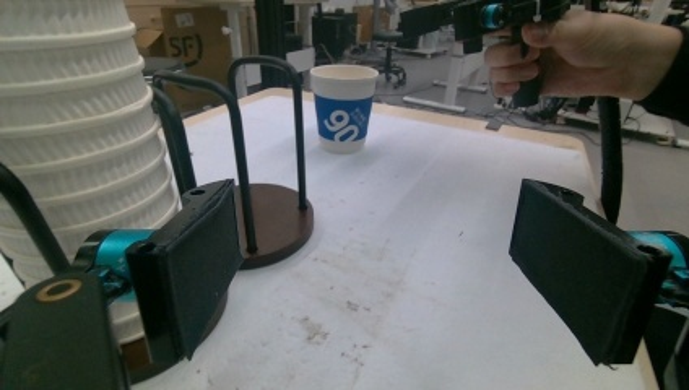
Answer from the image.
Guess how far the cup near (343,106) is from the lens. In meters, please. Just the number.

0.395

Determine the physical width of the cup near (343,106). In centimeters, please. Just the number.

6.4

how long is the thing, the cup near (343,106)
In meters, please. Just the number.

0.110

